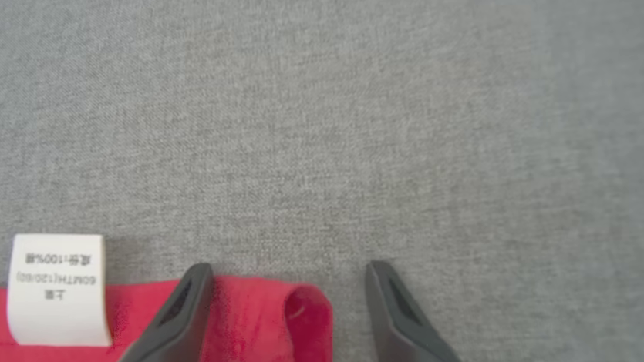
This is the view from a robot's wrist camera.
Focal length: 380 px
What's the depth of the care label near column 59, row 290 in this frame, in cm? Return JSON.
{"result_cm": 8.6}
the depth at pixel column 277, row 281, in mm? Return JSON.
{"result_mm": 93}
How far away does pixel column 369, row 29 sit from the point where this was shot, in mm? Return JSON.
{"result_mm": 119}
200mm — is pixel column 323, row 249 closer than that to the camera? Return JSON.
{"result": true}
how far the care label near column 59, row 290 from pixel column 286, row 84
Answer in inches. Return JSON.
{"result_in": 3.3}
